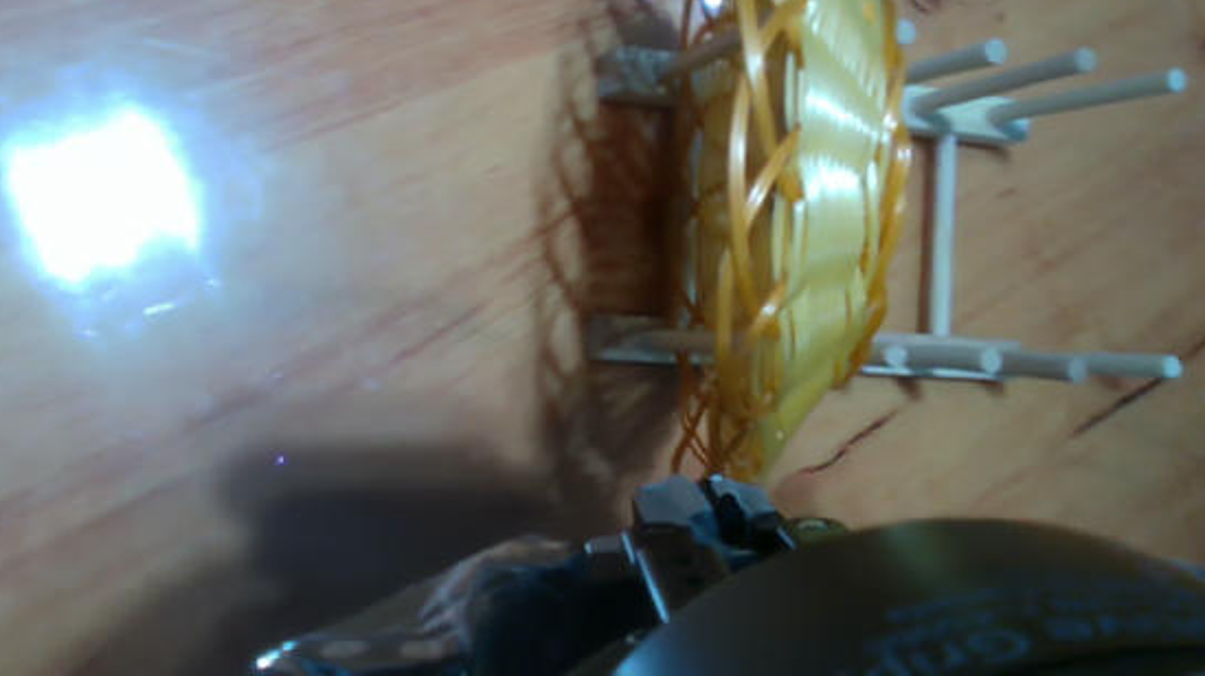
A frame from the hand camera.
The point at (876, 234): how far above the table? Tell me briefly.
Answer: Its height is 18.1 cm.
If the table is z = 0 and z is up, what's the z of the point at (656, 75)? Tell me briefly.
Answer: It's 1.8 cm up.
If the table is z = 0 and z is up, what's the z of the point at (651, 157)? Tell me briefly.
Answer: Its height is 0.0 cm.
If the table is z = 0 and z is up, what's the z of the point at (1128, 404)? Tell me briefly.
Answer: Its height is 0.0 cm.
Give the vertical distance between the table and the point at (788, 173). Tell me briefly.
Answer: It's 19.8 cm up.
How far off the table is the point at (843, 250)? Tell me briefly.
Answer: It's 18.4 cm up.
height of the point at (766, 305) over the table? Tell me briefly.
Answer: It's 19.2 cm up.
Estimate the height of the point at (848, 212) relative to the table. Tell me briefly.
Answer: Its height is 18.6 cm.
